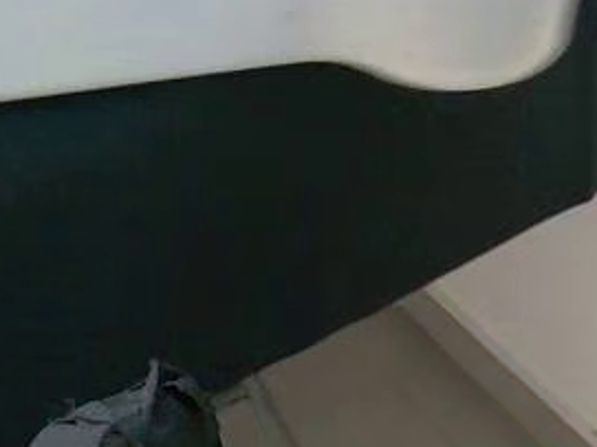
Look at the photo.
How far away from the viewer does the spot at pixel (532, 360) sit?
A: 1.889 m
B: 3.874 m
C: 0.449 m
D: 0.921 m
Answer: D
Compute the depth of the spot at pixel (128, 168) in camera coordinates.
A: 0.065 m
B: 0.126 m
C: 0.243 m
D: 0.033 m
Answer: C
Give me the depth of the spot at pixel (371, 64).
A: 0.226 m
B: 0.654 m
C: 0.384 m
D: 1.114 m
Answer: A
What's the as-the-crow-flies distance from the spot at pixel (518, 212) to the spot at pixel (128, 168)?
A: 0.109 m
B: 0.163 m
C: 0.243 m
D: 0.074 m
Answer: B
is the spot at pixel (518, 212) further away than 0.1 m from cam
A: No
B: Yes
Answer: B
